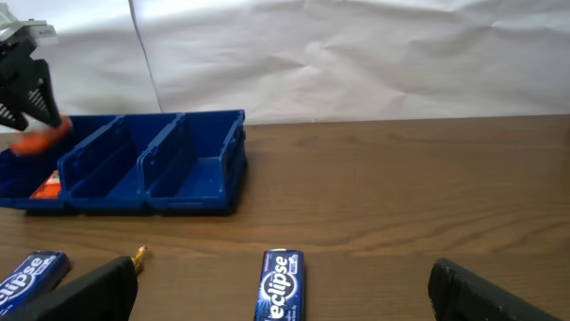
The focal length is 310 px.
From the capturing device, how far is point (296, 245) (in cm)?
33.4

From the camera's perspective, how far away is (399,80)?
1.817 ft

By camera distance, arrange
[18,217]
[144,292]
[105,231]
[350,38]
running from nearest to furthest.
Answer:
[144,292], [105,231], [18,217], [350,38]

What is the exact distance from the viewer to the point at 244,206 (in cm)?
39.8

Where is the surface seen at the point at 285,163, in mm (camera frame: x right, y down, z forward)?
(0, 5, 484)

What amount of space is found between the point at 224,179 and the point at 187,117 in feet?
0.55

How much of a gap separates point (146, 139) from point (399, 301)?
16.82 inches

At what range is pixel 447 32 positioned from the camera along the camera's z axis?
50.7 cm

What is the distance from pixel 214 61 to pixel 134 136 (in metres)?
0.19

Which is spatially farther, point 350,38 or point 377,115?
point 377,115

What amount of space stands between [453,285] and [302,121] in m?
0.53

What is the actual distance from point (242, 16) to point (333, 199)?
0.34 m

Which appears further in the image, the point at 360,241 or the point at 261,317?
the point at 360,241

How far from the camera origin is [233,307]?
0.897 feet

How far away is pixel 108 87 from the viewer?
0.59 meters

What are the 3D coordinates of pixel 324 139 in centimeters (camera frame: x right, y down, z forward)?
(7.0, -3.8, 55.0)

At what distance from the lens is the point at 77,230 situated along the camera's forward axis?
37.3cm

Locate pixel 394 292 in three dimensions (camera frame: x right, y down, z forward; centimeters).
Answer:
(9.9, 12.0, 27.8)

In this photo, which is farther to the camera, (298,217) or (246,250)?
(298,217)

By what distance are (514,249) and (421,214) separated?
0.309 feet

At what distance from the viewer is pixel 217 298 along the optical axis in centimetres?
28.2

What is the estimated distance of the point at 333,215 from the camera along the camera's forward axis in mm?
374

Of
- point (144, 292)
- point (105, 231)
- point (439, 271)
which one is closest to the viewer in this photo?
point (439, 271)
